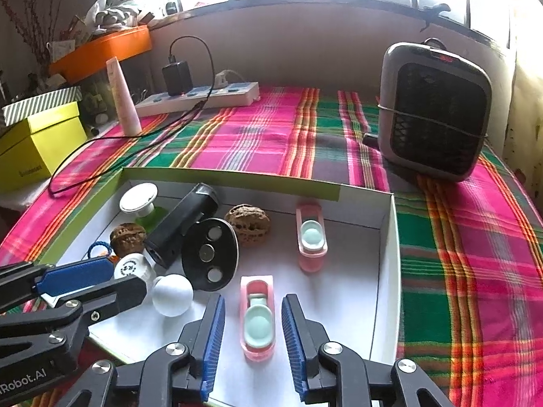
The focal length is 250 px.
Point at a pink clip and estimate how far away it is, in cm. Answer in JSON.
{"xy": [255, 297], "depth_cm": 12.8}
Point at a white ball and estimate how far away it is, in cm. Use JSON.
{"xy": [172, 293], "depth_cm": 13.4}
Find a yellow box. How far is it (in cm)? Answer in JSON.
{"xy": [49, 143], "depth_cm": 32.7}
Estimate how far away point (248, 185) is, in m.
0.183
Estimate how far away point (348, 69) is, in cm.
41.6
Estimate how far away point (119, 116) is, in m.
0.340
